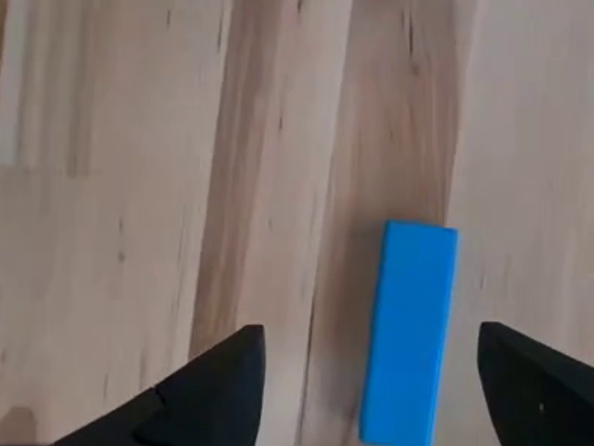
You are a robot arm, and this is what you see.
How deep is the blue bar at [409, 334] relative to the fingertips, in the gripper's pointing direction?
5 cm along the approach axis.
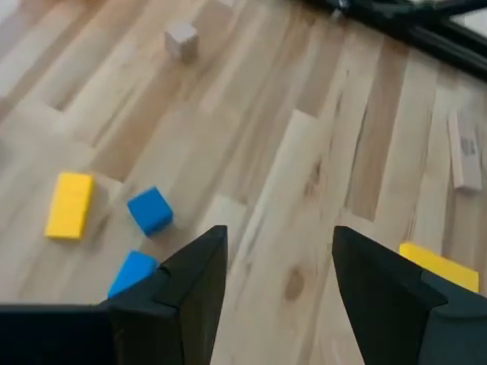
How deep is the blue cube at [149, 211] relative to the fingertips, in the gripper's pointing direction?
17 cm along the approach axis.
